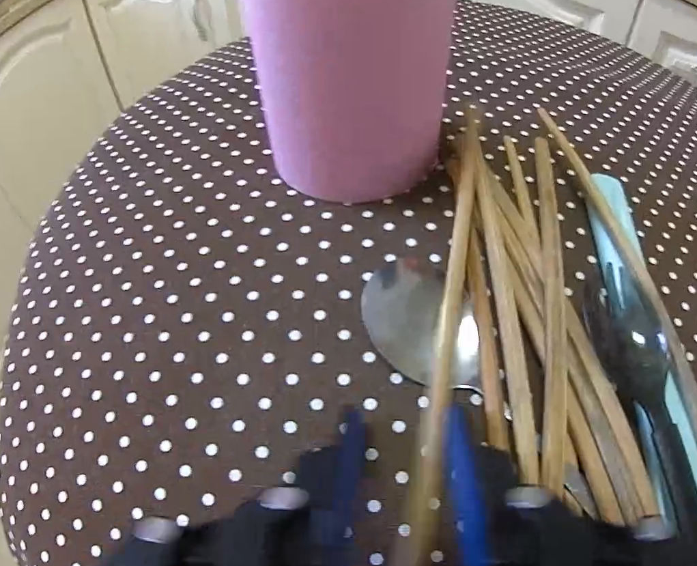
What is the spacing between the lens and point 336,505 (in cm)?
7.7

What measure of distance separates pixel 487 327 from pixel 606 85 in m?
0.249

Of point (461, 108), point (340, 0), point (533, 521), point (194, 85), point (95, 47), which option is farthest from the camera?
point (95, 47)

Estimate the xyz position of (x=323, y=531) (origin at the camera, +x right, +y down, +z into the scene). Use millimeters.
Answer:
(-6, 47, 70)

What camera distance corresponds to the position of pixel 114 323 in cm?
15.4

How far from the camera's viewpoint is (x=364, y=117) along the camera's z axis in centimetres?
14.6

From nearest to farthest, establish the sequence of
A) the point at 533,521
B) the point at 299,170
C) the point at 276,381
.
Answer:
1. the point at 533,521
2. the point at 276,381
3. the point at 299,170

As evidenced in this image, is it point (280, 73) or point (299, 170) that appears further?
point (299, 170)

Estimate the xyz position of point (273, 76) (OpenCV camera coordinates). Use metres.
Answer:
(-0.030, -0.079, 0.145)

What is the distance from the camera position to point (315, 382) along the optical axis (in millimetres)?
135

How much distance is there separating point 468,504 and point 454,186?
0.454 ft

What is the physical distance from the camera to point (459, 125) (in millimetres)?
207

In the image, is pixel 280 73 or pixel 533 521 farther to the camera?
pixel 280 73

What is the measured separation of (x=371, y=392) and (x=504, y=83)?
0.216 meters

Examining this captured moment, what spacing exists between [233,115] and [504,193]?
0.161 meters

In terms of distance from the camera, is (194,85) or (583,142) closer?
(583,142)

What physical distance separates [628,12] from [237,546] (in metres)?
0.762

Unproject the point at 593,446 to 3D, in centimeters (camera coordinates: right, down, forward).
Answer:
(7.2, 4.8, 10.2)

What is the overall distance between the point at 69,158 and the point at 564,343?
3.769 feet

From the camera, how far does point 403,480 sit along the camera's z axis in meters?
0.113

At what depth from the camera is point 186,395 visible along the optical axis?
0.134 meters

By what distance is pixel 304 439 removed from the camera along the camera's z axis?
123 mm

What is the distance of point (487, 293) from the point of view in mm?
140
